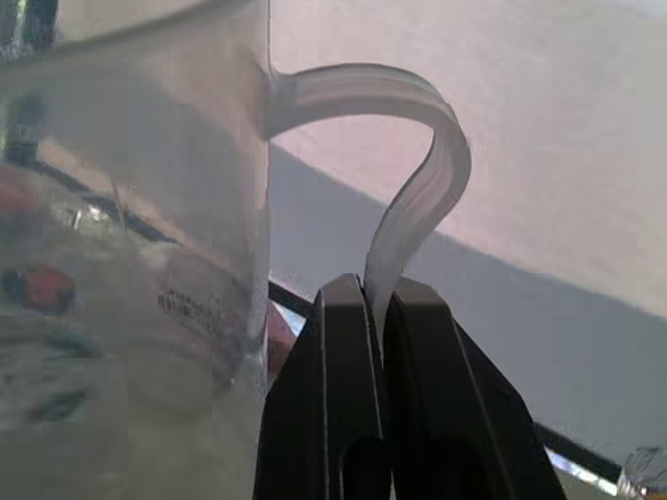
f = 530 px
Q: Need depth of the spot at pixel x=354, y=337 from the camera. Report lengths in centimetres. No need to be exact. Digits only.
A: 7
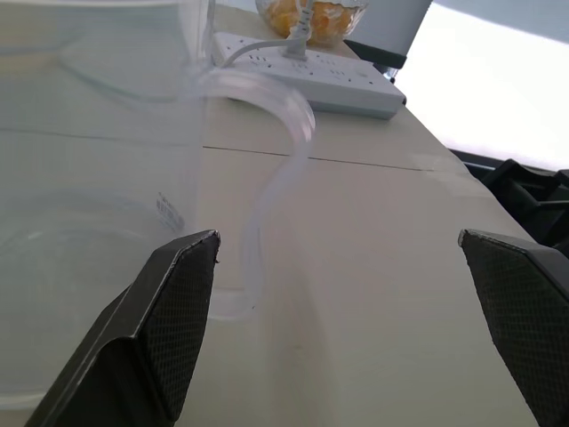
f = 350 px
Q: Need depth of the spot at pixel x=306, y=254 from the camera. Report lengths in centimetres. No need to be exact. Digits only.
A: 18
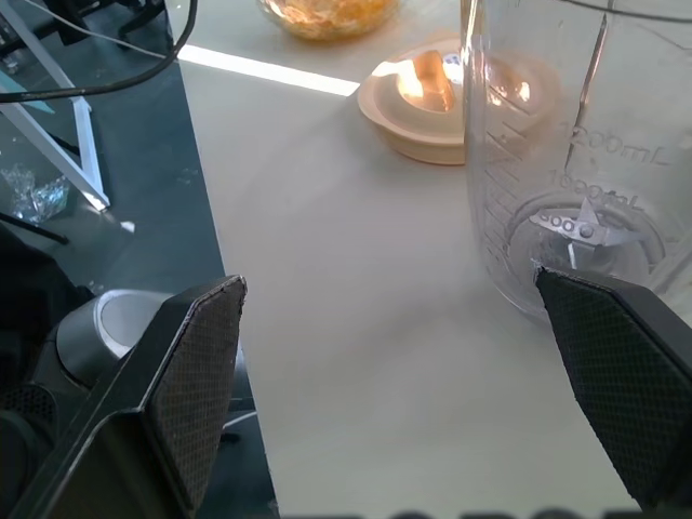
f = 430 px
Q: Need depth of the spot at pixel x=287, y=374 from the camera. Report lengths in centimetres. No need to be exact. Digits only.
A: 22
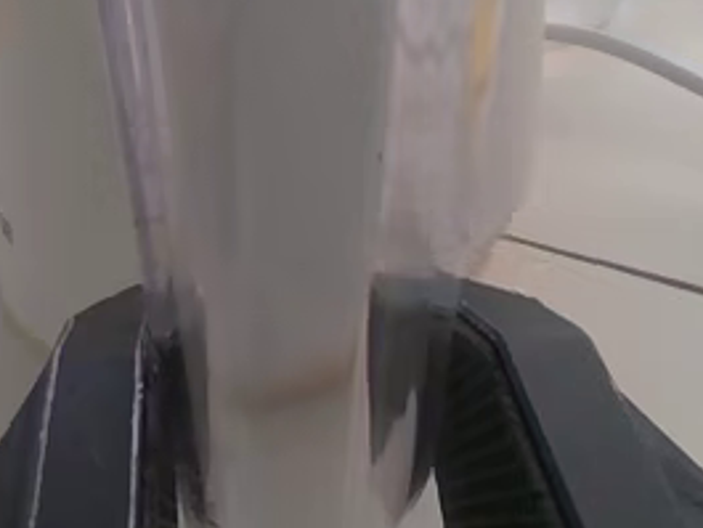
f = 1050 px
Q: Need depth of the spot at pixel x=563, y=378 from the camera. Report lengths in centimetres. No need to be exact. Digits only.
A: 8
